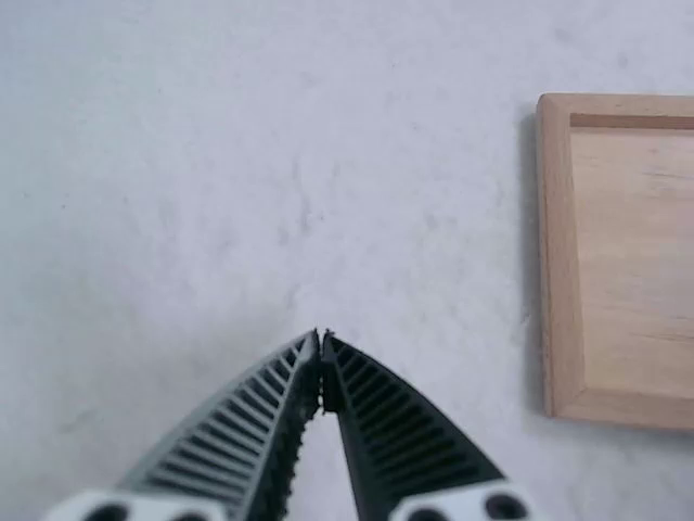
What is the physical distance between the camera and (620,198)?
0.185 meters

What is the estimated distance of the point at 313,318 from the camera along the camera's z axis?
0.180 metres

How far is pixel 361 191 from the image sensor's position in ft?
0.638

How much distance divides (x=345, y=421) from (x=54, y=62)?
0.206m

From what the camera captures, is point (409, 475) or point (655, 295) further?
point (655, 295)

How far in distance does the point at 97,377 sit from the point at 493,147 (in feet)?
0.569

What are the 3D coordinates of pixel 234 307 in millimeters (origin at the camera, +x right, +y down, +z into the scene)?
(-38, 20, 183)

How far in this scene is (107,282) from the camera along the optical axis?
0.188m

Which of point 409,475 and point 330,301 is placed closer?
point 409,475

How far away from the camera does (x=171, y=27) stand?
22.1cm

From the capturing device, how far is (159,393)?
175mm

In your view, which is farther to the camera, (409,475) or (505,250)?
(505,250)

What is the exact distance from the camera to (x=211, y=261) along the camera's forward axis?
0.189 metres

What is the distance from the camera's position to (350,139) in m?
0.201

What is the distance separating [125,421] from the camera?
173 millimetres

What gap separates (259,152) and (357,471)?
0.457 feet

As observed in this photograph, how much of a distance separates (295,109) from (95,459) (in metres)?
0.151

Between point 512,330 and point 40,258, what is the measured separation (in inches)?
7.05

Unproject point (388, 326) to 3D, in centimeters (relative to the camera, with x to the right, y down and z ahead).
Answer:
(1.9, 2.6, 17.9)

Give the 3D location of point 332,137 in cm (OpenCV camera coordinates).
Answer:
(-0.2, -4.8, 20.1)
